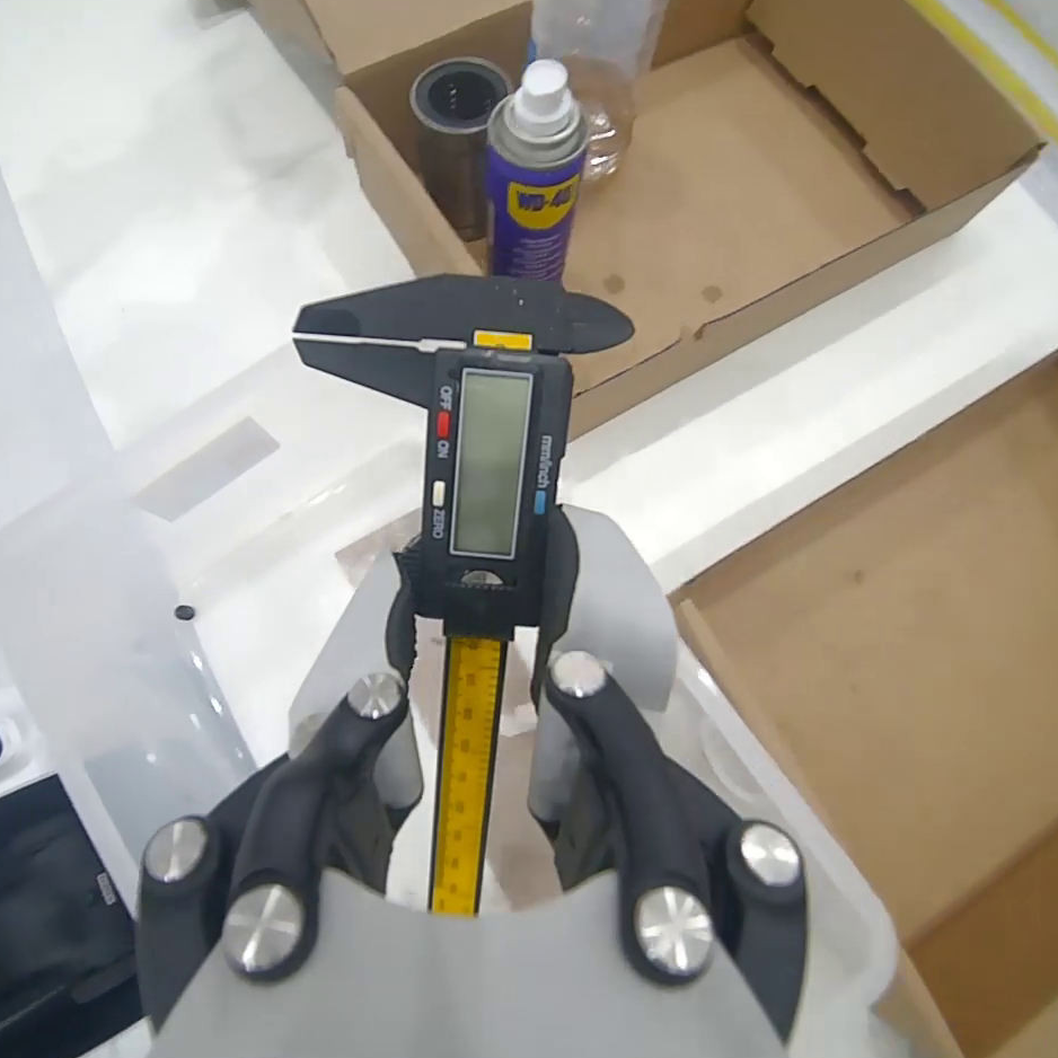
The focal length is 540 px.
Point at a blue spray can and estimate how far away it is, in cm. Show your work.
Pixel: (532, 184)
Endpoints: (486, 167), (581, 170)
Span in pixels = sqrt((581 - 486)^2 + (170 - 167)^2) = 95 px
Real span ≈ 4.1 cm
Distance = focal length * real span / span in pixels = 540 * 4.1 / 95 = 23.3 cm
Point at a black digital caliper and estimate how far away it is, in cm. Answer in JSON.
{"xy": [493, 467], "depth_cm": 12.2}
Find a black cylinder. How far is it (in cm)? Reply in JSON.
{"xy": [453, 129], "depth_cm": 24.9}
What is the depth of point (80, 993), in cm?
62.6
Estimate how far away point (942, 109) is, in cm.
28.0
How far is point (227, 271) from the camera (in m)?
0.32
